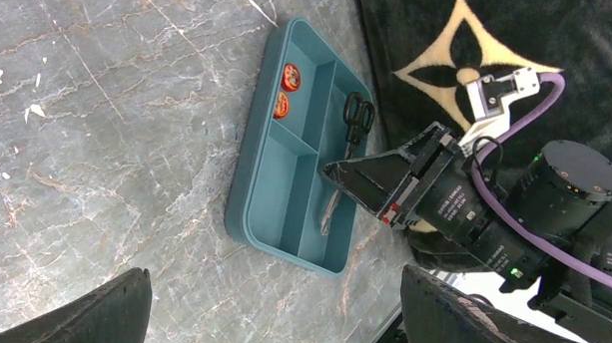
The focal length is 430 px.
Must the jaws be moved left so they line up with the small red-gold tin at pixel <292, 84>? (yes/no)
no
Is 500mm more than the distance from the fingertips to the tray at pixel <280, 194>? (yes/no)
yes
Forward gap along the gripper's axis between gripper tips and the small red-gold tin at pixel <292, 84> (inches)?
11.0in
